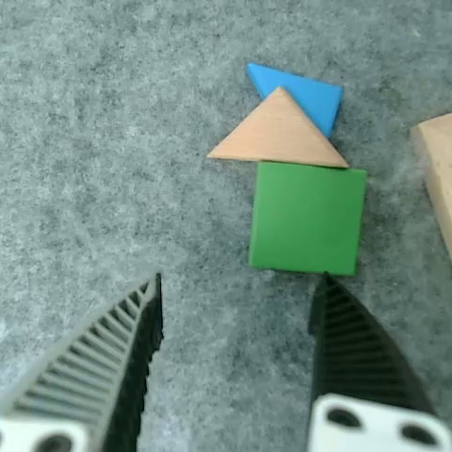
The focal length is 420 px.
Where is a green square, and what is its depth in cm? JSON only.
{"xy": [307, 217], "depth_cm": 12.6}
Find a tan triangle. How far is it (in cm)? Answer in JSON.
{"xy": [278, 132], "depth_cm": 12.6}
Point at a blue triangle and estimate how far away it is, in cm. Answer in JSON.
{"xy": [317, 98], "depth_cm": 13.3}
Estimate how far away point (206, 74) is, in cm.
14.4
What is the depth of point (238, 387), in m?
0.14
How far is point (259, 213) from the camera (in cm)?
12.8
